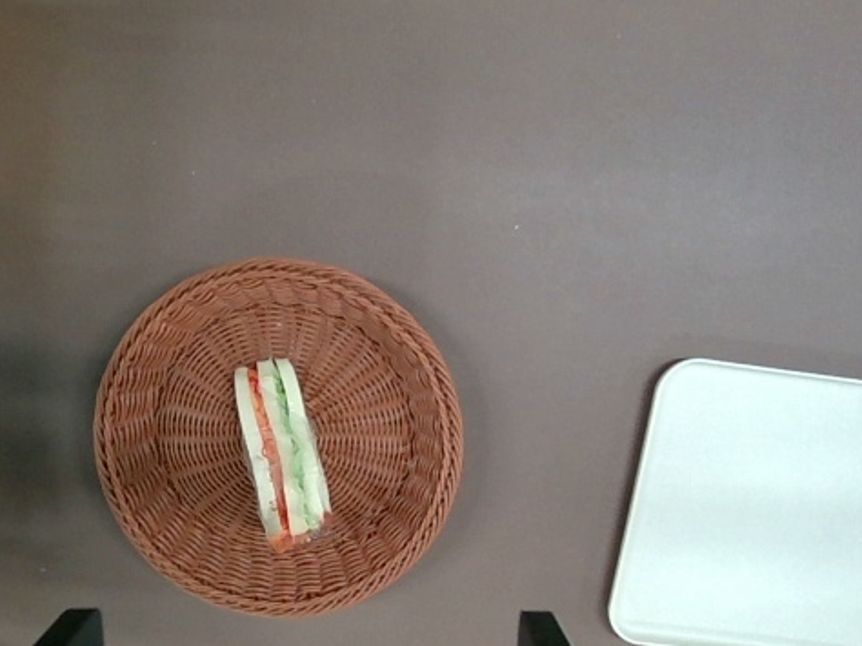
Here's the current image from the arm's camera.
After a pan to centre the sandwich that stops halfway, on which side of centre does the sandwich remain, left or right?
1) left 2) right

1

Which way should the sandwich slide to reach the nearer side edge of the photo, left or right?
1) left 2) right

1

